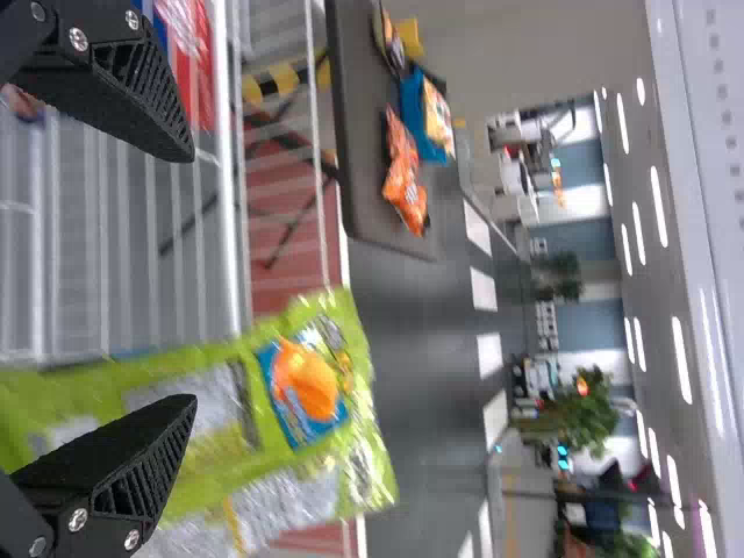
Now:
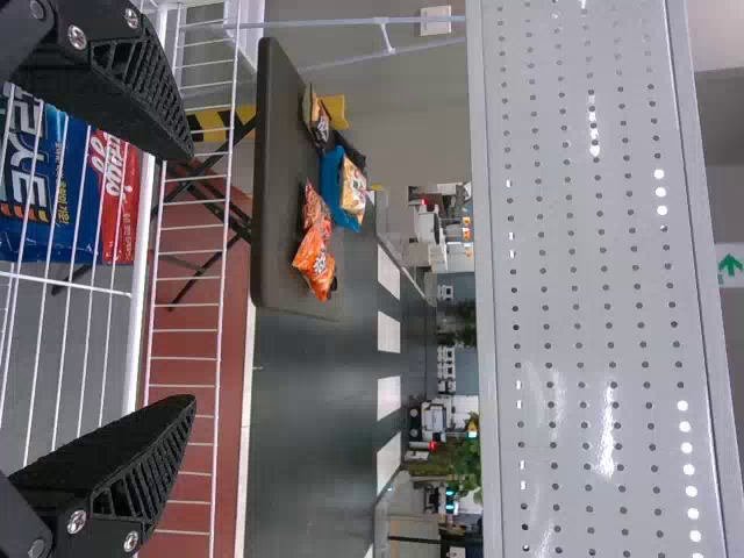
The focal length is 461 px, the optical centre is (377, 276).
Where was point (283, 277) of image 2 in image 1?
[374, 207]
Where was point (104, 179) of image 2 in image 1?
[171, 27]
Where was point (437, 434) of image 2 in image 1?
[544, 391]
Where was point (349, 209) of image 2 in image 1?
[434, 137]
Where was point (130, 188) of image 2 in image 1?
[201, 42]
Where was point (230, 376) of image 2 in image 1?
hidden
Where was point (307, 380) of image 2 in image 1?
[406, 338]
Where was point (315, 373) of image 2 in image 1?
[414, 332]
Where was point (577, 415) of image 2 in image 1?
out of view
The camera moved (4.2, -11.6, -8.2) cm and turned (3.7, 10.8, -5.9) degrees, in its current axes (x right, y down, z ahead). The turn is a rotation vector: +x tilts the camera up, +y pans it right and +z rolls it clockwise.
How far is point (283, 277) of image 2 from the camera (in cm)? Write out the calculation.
Match in image 1: (374, 207)
Lens distortion: small
Without the rotation = (374, 207) rotated by (-3.7, -10.8, 5.9) degrees = (292, 232)
Disparity in y = 232 - 277 = -45 px
Pixels from centre = 232 - 276 = -44 px
Depth = (focal length * move down - pixels from centre * move ahead) / disparity = (461 * (-11.6) - (-44) * (-8.2)) / (-45) = (-5347.6 - 360.8) / (-45) = -5708.4 / (-45) = 126.9 cm
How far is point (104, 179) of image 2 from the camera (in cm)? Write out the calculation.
Match in image 1: (171, 27)
Lens distortion: small
Without the rotation = (171, 27) rotated by (-3.7, -10.8, 5.9) degrees = (94, 15)
Disparity in y = 15 - 179 = -164 px
Pixels from centre = 15 - 276 = -261 px
Depth = (focal length * move down - pixels from centre * move ahead) / disparity = (461 * (-11.6) - (-261) * (-8.2)) / (-164) = (-5347.6 - 2140.2) / (-164) = -7487.8 / (-164) = 45.7 cm
